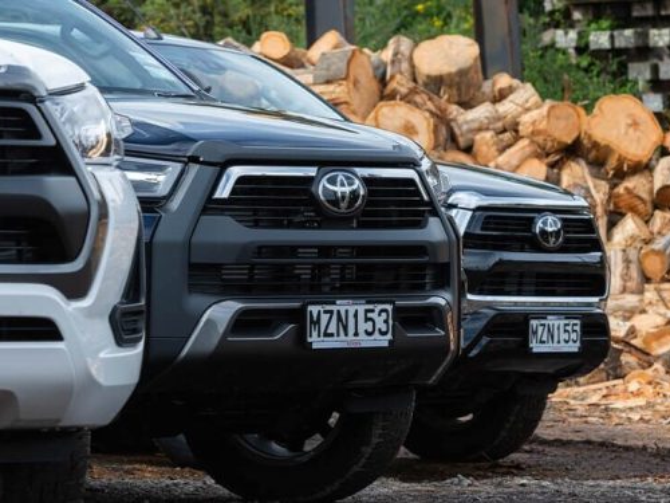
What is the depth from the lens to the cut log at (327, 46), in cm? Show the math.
Edges: (305, 56), (343, 36)
True span across the view ≈ 29.3 cm
Span in pixels = sqrt((343 - 305)^2 + (56 - 36)^2) = 43 px
Focal length ≈ 1910 px
Depth = focal length * true span / span in pixels = 1910 * 29.3 / 43 = 1301.5 cm
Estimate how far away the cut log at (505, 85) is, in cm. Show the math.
Edges: (490, 83), (520, 83)
True span across the view ≈ 20.1 cm
Span in pixels = 520 - 490 = 30 px
Depth = focal length * true span / span in pixels = 1910 * 20.1 / 30 = 1279.7 cm
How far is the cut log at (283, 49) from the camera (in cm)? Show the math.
Edges: (257, 39), (306, 64)
True span across the view ≈ 36.9 cm
Span in pixels = sqrt((306 - 257)^2 + (64 - 39)^2) = 55 px
Depth = focal length * true span / span in pixels = 1910 * 36.9 / 55 = 1281.4 cm
